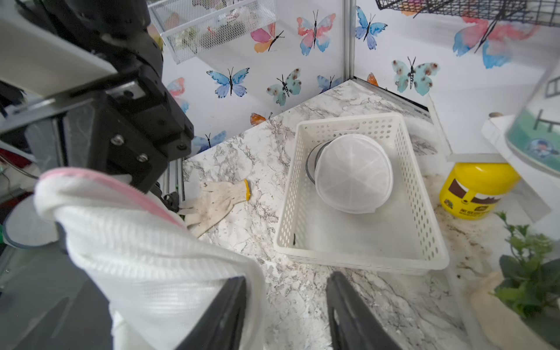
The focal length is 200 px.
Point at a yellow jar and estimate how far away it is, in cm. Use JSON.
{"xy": [477, 185], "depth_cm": 29.1}
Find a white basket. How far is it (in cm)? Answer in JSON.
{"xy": [391, 239], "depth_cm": 36.7}
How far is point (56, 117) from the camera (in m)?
0.109
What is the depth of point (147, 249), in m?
0.086
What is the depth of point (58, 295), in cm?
47.0
